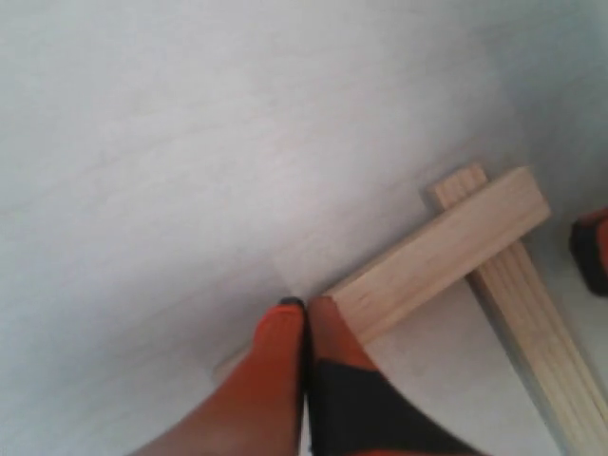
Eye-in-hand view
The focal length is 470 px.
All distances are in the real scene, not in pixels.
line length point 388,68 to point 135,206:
87 mm
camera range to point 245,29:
138 mm
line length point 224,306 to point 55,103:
69 mm
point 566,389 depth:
150 mm
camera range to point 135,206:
125 mm
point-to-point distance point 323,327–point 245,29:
89 mm
